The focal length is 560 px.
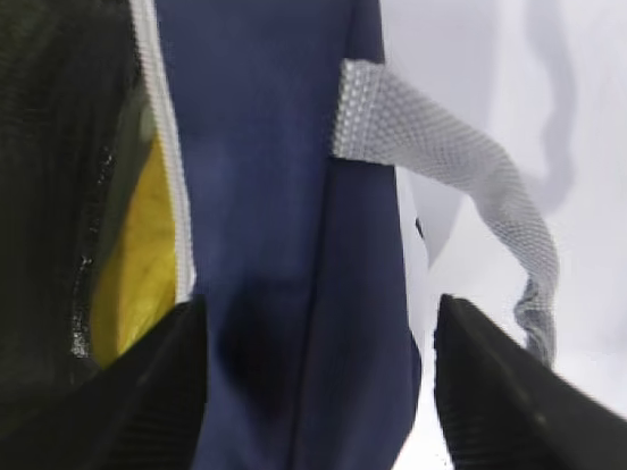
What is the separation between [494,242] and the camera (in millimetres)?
289

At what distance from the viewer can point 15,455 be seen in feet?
0.223

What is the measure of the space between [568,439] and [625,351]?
237 millimetres

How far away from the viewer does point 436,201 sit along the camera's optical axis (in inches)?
11.72

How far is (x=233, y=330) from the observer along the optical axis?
0.404ft

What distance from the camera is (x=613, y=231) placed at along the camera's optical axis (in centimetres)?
27.3

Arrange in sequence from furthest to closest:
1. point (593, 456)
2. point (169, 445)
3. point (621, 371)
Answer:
1. point (621, 371)
2. point (169, 445)
3. point (593, 456)

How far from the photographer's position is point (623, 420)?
0.075 m

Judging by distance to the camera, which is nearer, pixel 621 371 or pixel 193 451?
pixel 193 451

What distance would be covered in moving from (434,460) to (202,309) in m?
0.230

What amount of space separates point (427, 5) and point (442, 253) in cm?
13.6

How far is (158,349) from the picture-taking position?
9.6 centimetres

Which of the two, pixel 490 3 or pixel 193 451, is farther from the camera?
pixel 490 3

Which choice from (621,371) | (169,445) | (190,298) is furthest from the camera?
(621,371)

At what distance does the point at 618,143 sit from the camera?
273 millimetres

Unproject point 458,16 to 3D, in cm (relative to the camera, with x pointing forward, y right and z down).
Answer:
(29.6, 7.8, -11.7)

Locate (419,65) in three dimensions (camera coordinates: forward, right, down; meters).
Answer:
(0.301, 0.058, -0.093)

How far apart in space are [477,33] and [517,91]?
0.038 meters

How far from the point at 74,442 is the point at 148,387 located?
1.6 cm

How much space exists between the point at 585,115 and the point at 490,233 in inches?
2.95

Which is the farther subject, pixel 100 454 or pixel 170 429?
pixel 170 429

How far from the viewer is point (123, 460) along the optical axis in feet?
0.246

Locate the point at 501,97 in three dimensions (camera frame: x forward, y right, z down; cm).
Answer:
(28.9, 9.8, -7.2)
